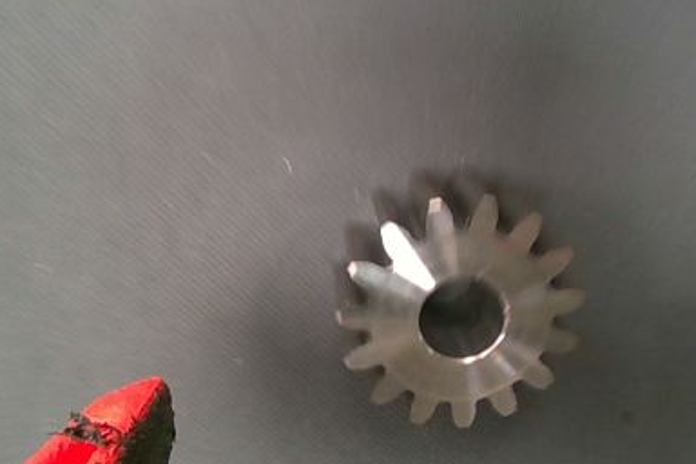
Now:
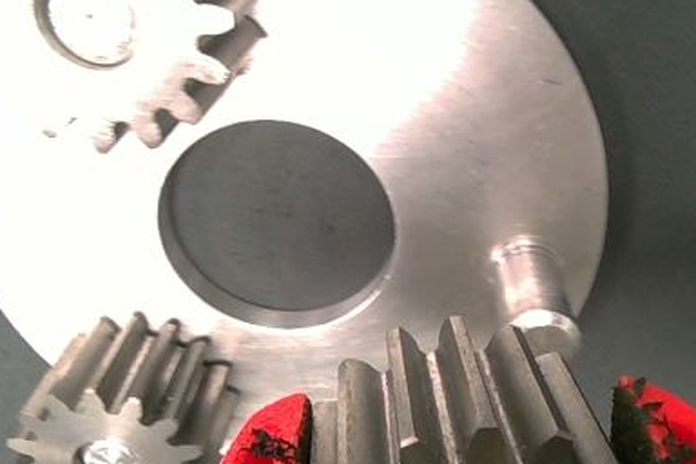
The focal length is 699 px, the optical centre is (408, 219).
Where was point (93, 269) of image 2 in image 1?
out of view
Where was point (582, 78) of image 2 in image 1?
out of view
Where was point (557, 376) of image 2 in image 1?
on the gripper
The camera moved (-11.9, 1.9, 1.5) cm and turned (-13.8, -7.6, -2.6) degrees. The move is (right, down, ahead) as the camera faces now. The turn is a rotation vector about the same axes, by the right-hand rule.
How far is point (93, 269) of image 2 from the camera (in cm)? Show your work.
In image 1: out of view, so can't triangulate
Depth by eye ≈ 15.0 cm
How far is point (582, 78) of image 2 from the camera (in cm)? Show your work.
In image 1: out of view, so can't triangulate
Depth by eye ≈ 13.6 cm
